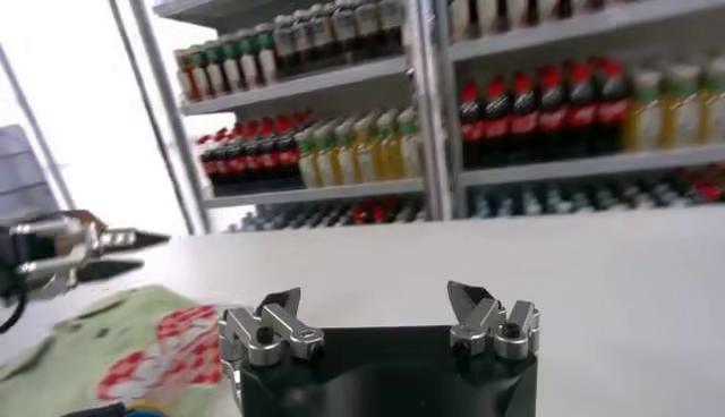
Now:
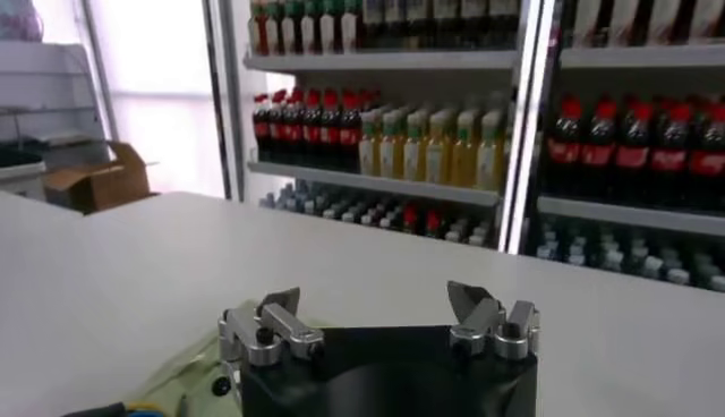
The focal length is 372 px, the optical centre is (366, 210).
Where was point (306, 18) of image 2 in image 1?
[228, 61]
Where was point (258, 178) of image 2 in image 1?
[218, 212]
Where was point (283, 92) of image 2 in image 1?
[224, 130]
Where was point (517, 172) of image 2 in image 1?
[434, 156]
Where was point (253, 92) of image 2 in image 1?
[196, 135]
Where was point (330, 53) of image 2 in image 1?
[257, 87]
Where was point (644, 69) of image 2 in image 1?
[524, 48]
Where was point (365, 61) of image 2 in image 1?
[290, 88]
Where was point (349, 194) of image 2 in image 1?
[304, 208]
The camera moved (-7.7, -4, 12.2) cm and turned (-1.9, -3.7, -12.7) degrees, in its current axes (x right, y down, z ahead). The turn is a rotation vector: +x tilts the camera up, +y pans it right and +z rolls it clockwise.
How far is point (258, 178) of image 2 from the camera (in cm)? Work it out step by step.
In image 1: (218, 212)
Lens distortion: small
With the camera's turn undone = (218, 212) rotated by (1.9, 3.7, 12.7) degrees = (249, 171)
Disparity in x = 249 - 258 = -9 px, too small to triangulate
Depth by eye: about 221.9 cm
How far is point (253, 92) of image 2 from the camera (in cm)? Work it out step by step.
In image 1: (196, 135)
Lens distortion: small
With the camera's turn undone = (196, 135) rotated by (1.9, 3.7, 12.7) degrees = (244, 92)
Disparity in x = 244 - 253 = -9 px, too small to triangulate
Depth by eye: about 203.4 cm
